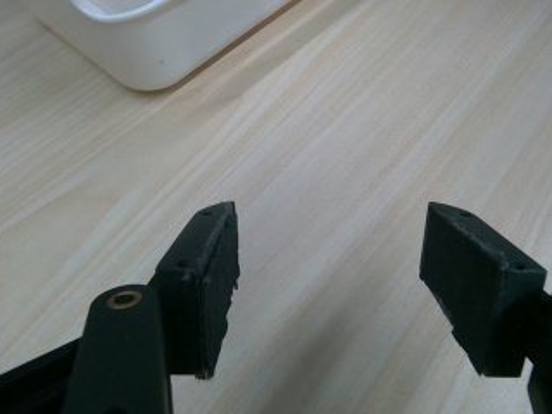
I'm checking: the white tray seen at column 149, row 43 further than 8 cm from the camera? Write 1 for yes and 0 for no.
1

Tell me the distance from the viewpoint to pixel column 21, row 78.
21.8 cm.

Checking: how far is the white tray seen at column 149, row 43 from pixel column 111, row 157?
5.7 cm.

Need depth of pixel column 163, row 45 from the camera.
17.6 cm.

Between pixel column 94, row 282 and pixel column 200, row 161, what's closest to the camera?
Pixel column 94, row 282.

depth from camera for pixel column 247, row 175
17.6 cm.

